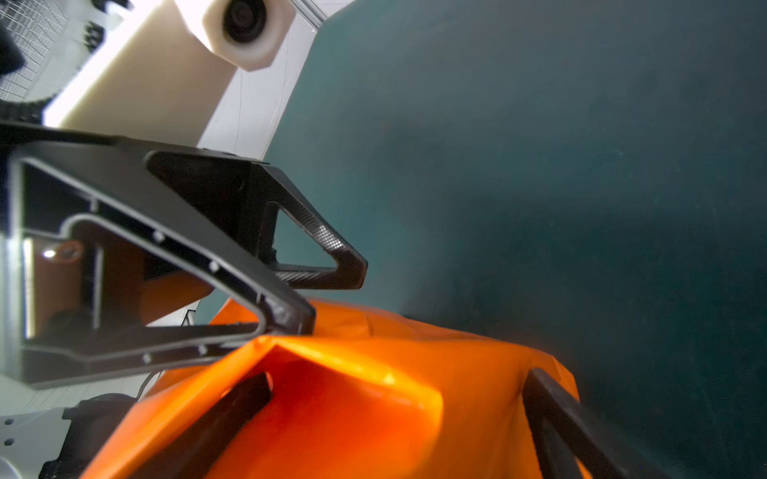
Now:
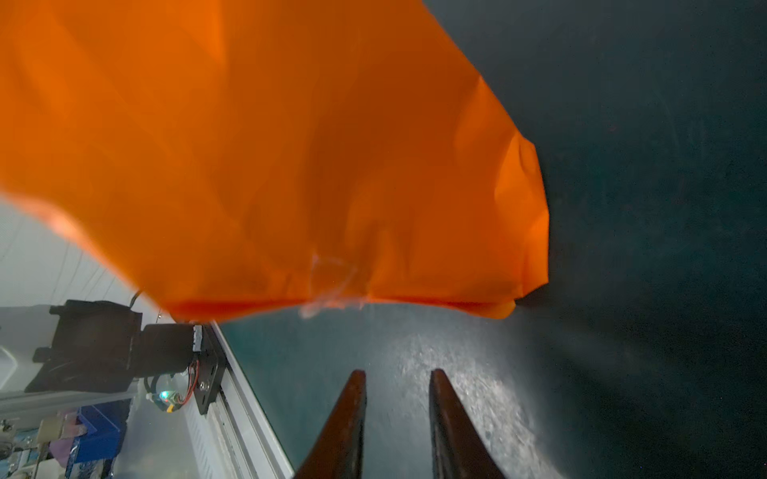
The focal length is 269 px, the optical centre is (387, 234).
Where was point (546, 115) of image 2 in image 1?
[586, 359]
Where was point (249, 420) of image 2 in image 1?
out of view
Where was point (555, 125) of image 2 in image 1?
[595, 376]
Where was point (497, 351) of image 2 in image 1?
out of view
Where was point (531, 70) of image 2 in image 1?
[570, 300]
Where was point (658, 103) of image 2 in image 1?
[705, 406]
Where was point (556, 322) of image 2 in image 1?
out of view
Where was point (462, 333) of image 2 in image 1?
out of view
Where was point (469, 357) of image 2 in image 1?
out of view
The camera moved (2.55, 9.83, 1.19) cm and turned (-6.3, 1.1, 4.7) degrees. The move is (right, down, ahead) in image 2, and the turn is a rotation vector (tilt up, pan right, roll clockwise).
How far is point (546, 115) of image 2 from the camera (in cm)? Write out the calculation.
Match in image 1: (586, 359)
Lens distortion: small, but non-square pixels can throw off triangulation
Depth ≈ 14.4 cm
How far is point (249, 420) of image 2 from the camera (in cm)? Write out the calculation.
Match in image 1: out of view, so can't triangulate
Depth ≈ 26.9 cm
